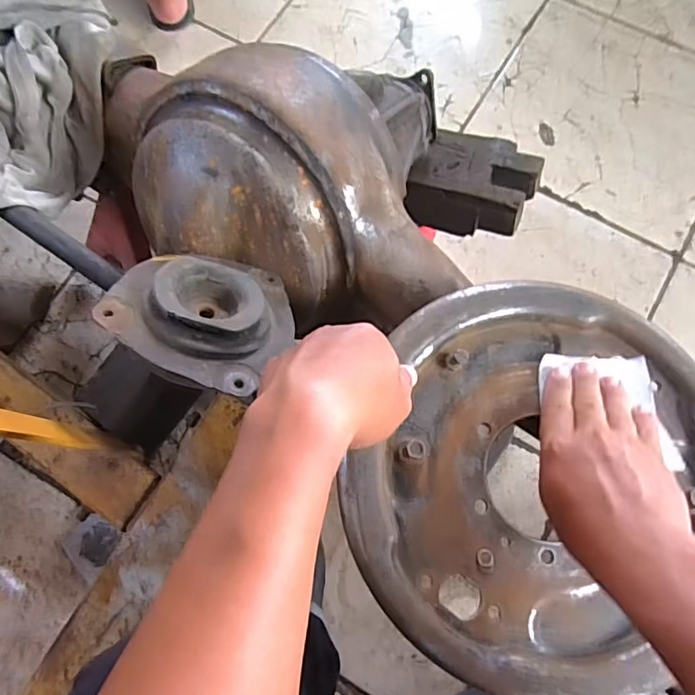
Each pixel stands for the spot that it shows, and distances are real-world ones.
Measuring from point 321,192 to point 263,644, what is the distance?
0.334 metres

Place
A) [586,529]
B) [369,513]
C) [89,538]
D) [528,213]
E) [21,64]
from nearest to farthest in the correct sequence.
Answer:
[586,529] → [369,513] → [21,64] → [89,538] → [528,213]

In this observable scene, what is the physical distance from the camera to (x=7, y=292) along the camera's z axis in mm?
747

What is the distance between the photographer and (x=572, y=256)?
2.950 ft

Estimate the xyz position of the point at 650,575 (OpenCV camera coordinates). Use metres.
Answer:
(0.161, 0.123, 0.287)

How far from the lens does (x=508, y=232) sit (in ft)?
2.205

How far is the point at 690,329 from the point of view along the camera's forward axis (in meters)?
0.876

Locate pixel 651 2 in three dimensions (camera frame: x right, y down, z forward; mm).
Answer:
(535, -604, 1106)

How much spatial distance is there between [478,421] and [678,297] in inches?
25.50

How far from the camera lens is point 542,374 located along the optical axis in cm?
42.3

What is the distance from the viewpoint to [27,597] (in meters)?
0.630

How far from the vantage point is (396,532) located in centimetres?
36.1

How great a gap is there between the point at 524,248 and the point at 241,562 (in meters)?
0.787

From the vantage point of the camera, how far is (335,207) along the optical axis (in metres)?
0.437

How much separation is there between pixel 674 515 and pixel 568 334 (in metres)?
0.168

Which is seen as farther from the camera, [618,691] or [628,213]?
[628,213]

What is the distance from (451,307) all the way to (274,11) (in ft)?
2.854

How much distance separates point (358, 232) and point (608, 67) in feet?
2.754

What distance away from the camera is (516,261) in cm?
88.1

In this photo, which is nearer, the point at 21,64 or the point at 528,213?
the point at 21,64

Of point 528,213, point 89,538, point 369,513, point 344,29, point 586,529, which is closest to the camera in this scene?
point 586,529

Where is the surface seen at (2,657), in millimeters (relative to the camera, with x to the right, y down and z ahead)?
(-439, 393, 593)

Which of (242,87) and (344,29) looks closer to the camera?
(242,87)
